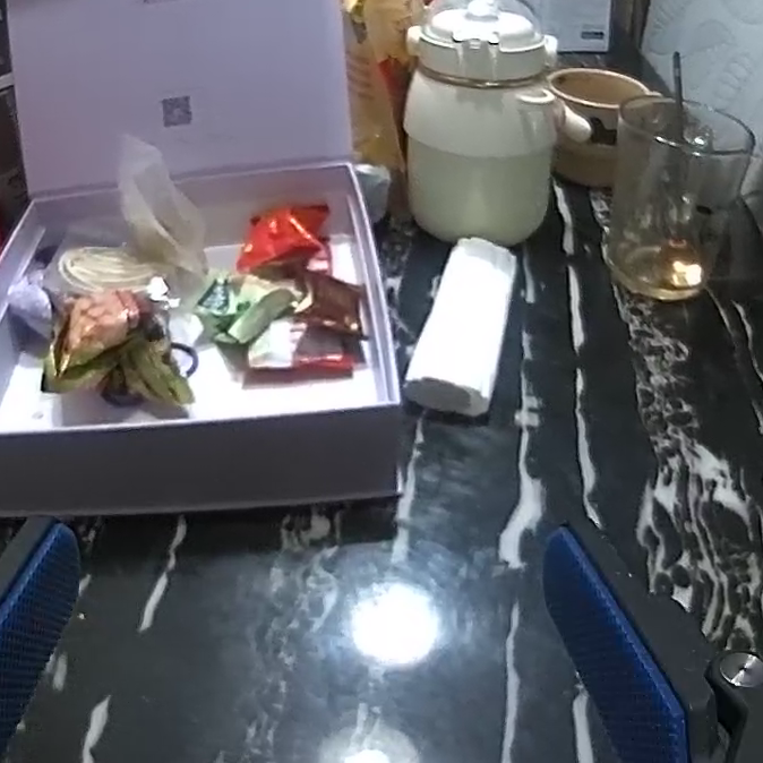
Prompt: If the gripper were lined up over the white roll but meant to reach the red packet located at (284, 236), which way should it shift in the image, left or right?
A: right B: left
Response: B

Prompt: Of the red packet located at (284, 236) and the white roll, how many sit further right in the photo than the white roll: one or none?
A: none B: one
Response: A

